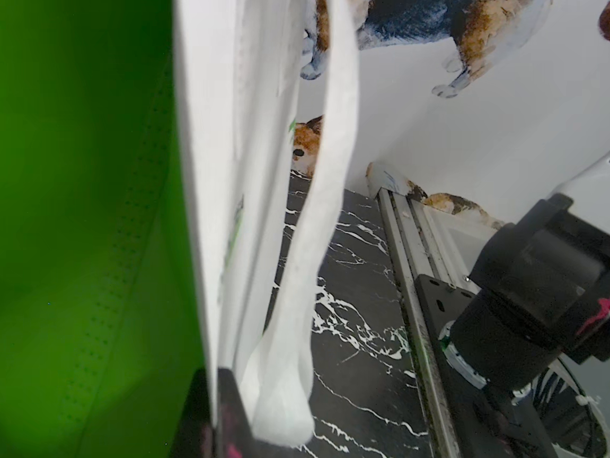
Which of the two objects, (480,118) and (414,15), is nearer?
(414,15)

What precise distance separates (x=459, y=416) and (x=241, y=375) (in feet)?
0.97

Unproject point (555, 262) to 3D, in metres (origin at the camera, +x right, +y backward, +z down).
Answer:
(0.159, -0.289, 0.018)

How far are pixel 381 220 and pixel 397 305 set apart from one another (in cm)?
16.1

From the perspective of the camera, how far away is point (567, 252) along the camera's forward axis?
28.9 centimetres

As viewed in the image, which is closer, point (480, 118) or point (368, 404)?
point (368, 404)

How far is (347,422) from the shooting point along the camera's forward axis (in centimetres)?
28.9

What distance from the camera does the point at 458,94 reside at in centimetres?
55.4

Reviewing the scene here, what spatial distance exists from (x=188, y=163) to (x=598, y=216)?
0.31 metres

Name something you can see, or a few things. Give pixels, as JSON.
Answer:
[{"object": "white handle", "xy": [328, 153]}]

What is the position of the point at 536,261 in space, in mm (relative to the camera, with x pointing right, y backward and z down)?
(150, -292, 17)

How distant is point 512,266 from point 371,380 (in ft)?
0.44

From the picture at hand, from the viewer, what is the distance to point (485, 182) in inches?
24.68

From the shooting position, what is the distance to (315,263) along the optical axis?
0.10 m

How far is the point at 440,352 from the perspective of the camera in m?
0.38

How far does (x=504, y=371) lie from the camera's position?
0.35 metres

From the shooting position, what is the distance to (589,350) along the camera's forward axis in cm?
30.5

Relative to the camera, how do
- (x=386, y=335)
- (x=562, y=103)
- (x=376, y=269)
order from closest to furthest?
(x=386, y=335) < (x=376, y=269) < (x=562, y=103)
